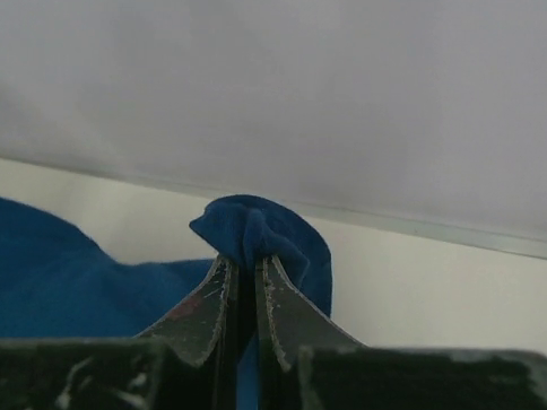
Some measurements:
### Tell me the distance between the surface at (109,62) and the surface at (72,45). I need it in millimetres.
45 mm.

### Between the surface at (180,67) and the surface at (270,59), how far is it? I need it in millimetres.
110 mm.

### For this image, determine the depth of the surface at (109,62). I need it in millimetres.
504 mm.

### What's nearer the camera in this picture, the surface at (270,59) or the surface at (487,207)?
The surface at (270,59).

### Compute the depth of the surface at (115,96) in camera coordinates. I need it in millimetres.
557 mm.

